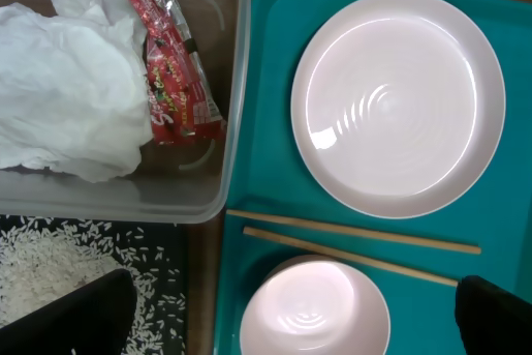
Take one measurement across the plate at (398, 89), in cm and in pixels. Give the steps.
Real span ~ 18.8 cm
Edge pixels: (291, 105), (504, 105)
Span in the image = 504 - 291 = 213 px
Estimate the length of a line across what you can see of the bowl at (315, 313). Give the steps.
Real span ~ 12.1 cm
Edge pixels: (247, 305), (386, 305)
Span in the image = 386 - 247 = 139 px
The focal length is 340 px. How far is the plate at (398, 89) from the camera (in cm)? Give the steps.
Distance = focal length * real span / span in the image = 340 * 18.8 / 213 = 30.0 cm
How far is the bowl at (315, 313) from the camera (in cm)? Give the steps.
Distance = focal length * real span / span in the image = 340 * 12.1 / 139 = 29.6 cm
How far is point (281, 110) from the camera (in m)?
0.290
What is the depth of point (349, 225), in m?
0.307
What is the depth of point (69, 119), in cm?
25.2
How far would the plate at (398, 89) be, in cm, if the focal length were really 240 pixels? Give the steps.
Distance = focal length * real span / span in the image = 240 * 18.8 / 213 = 21.2 cm
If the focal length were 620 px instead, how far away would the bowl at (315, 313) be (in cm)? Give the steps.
Distance = focal length * real span / span in the image = 620 * 12.1 / 139 = 54.0 cm
